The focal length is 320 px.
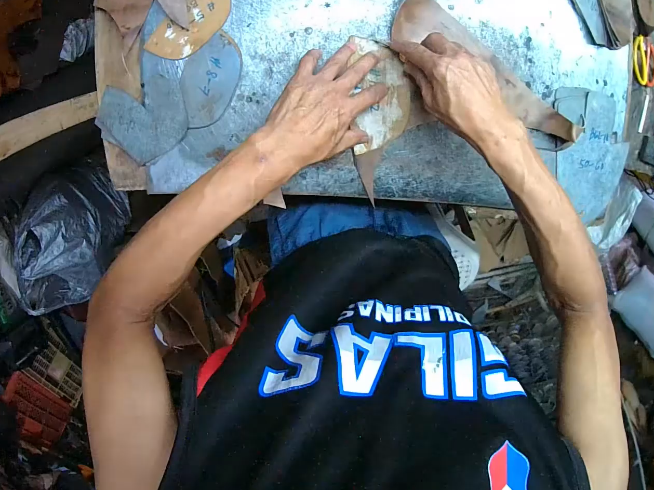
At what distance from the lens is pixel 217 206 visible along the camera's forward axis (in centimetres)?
27.2

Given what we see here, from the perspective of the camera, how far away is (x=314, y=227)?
1.658 ft

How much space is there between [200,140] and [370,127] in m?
0.221

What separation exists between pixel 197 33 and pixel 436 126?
1.073 feet

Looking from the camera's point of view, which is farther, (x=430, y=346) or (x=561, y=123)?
(x=561, y=123)

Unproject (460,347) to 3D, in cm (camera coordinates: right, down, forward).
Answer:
(11.2, 8.7, 24.3)

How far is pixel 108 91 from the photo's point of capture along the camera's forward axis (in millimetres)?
331

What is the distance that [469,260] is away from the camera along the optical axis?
2.788ft

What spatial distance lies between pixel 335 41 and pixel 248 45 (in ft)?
0.345

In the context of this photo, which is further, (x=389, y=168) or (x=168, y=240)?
(x=389, y=168)

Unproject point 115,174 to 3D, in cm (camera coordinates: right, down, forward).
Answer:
(-32.3, -10.4, 40.1)

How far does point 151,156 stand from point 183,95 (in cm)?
9.8

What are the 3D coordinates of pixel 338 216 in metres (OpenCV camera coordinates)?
(0.018, -0.046, 0.514)

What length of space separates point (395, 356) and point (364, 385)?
0.125ft

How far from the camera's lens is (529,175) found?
25.5cm

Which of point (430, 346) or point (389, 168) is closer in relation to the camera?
point (430, 346)

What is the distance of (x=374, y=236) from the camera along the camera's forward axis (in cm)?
42.9

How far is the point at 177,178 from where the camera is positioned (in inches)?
15.87

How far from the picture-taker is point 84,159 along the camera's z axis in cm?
90.7

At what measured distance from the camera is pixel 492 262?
150.0 cm

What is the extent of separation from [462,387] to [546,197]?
0.194m
